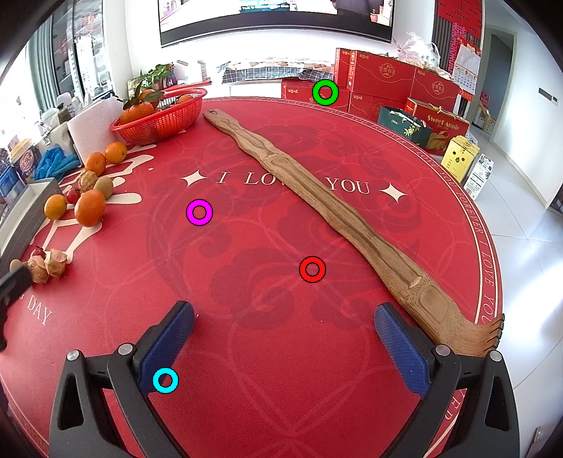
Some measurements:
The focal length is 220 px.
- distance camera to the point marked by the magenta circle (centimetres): 16.2
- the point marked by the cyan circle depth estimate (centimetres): 8.6
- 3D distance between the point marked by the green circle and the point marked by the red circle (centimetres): 133.0
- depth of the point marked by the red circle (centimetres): 13.1
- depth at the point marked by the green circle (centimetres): 107.0
